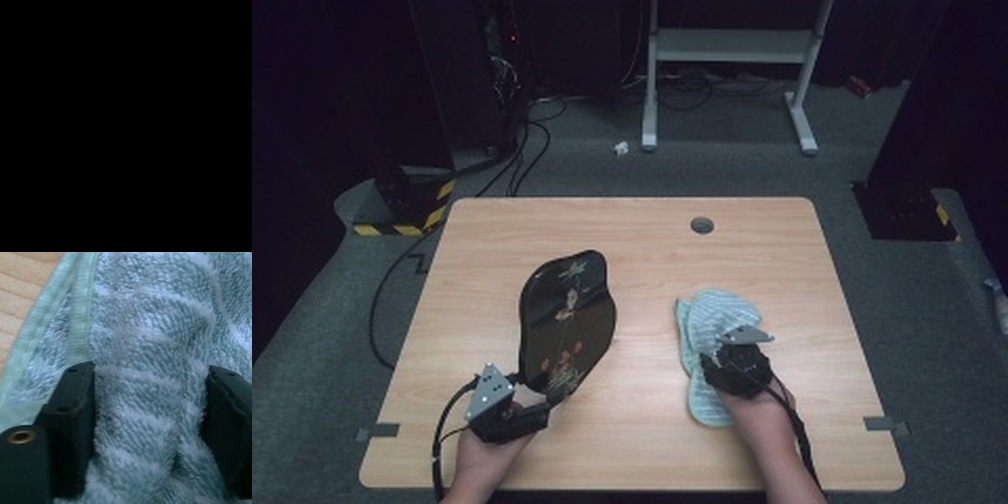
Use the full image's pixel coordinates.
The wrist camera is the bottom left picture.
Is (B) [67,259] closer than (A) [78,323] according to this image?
No

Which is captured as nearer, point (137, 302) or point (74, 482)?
point (74, 482)

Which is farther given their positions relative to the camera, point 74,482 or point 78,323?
point 78,323

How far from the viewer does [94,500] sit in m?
0.08

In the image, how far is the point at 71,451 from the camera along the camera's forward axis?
2.90 inches

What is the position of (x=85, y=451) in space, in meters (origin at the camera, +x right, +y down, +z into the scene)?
(-0.011, 0.020, 0.080)

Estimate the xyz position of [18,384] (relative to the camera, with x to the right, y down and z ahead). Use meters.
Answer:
(-0.036, 0.002, 0.101)

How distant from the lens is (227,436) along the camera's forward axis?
0.08 m

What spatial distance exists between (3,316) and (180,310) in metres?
0.08

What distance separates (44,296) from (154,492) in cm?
8.9

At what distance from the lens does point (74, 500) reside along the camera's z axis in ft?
0.26

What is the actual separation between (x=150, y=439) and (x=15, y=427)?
3.7 cm

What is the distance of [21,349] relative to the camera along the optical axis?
11.5 cm

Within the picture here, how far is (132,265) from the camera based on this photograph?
0.376 feet

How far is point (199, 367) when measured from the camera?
0.333 ft

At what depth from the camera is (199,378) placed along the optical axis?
10.0 cm

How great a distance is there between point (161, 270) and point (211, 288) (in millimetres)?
18

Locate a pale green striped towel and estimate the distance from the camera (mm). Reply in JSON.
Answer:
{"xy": [248, 296], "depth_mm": 114}
